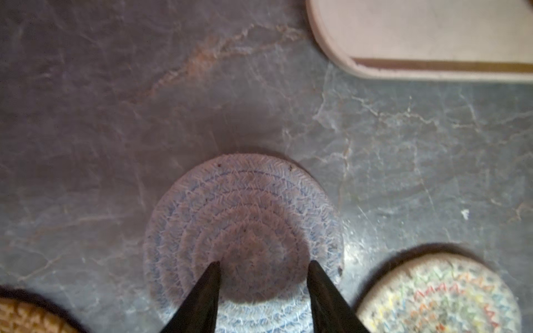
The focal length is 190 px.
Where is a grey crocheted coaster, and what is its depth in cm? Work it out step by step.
Position in the image: (242, 219)
Edges: (143, 243), (342, 243)
Apparent size = 342 − 143 = 199 px
Actual size ≈ 10.4 cm
Depth = focal length × actual size / apparent size = 190 × 10.4 / 199 = 9.9 cm
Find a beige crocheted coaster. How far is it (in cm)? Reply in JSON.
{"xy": [438, 294], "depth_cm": 10.9}
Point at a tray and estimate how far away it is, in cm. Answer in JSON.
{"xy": [432, 72], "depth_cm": 8.2}
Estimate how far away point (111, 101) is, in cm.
9.1
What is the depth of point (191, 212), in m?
0.094
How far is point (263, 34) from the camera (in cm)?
9.0
